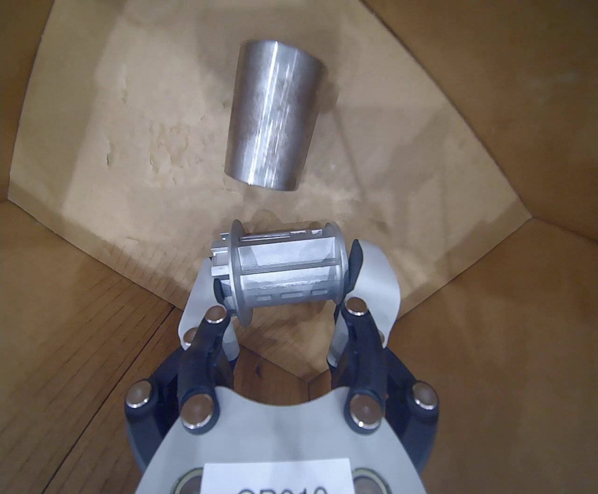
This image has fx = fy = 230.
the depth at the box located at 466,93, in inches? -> 3.7 in.
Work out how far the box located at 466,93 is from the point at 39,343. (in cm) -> 24.5 cm.
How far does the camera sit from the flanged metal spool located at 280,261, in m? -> 0.105 m.
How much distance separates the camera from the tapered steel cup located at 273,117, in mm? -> 91 mm.
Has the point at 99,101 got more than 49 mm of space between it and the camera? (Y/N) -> Y.
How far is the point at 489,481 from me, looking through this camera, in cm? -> 8.3 cm.
